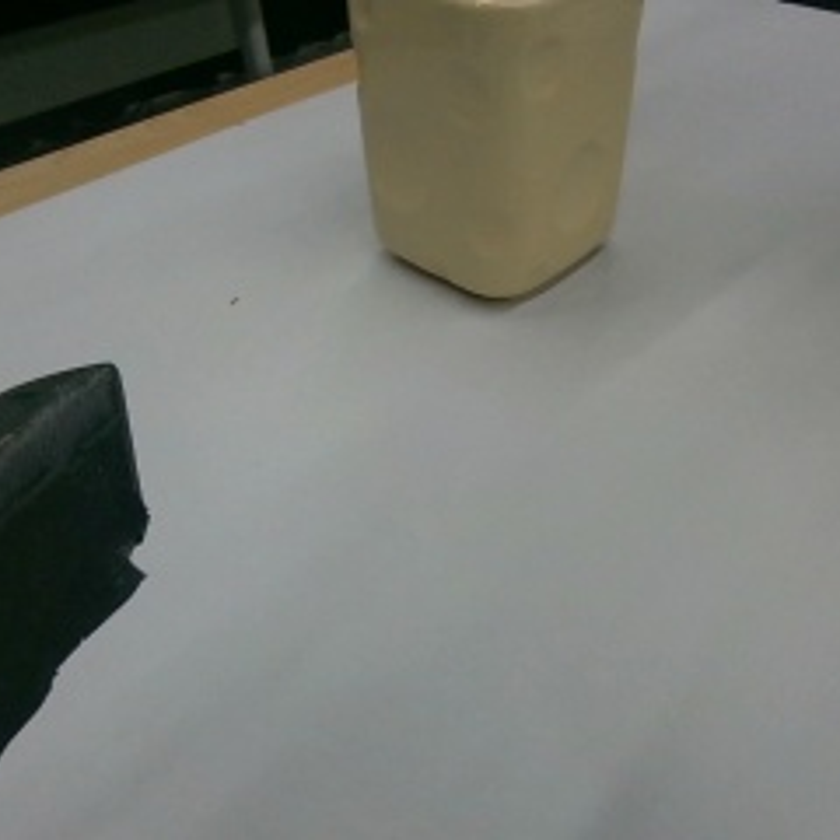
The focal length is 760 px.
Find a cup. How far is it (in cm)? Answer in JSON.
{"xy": [498, 131], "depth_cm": 24.5}
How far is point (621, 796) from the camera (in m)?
0.167
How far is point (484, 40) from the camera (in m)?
0.227
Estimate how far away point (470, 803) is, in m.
0.167
